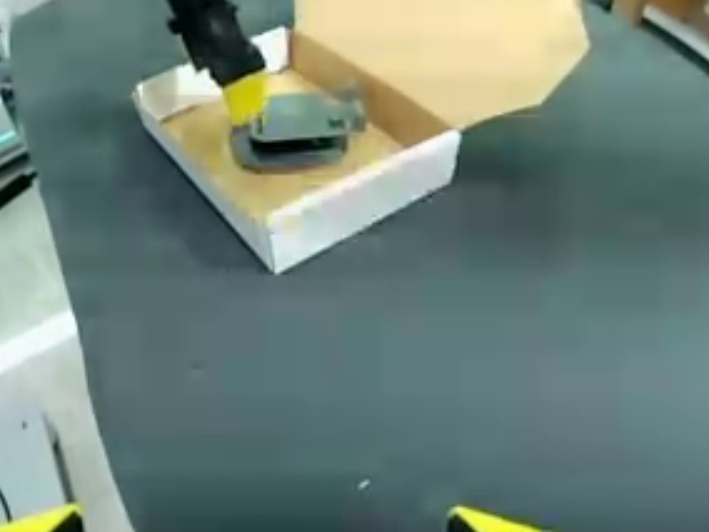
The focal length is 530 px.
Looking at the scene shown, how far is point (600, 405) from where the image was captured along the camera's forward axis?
0.825ft

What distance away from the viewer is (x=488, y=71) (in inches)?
12.82

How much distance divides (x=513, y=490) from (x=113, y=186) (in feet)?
1.078

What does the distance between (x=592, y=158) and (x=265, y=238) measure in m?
0.269

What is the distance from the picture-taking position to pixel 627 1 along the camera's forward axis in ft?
6.609

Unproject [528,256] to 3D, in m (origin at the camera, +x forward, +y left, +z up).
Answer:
(0.314, -0.108, 0.008)

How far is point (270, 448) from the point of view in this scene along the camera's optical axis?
0.235 metres

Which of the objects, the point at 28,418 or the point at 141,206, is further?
the point at 28,418

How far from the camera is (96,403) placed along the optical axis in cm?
24.6

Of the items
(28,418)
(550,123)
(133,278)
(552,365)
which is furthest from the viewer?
(28,418)

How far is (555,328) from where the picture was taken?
0.281 metres

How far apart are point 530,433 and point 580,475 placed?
35 mm

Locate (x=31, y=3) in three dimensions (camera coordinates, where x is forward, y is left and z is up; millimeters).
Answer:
(2233, 1691, 1526)

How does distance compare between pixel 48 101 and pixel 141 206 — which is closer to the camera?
pixel 141 206

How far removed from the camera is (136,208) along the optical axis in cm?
33.7

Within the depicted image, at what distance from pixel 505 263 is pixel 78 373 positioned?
42.22 inches

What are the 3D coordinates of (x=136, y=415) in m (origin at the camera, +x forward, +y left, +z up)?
(0.242, 0.110, -0.076)

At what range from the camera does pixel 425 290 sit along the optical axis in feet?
0.969

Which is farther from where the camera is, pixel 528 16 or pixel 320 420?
pixel 528 16

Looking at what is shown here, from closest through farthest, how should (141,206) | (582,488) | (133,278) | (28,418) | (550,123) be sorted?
1. (582,488)
2. (133,278)
3. (141,206)
4. (550,123)
5. (28,418)

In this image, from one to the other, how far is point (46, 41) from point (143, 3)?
13.7 centimetres

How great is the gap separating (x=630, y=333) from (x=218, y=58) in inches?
10.80

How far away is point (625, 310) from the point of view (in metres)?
0.291
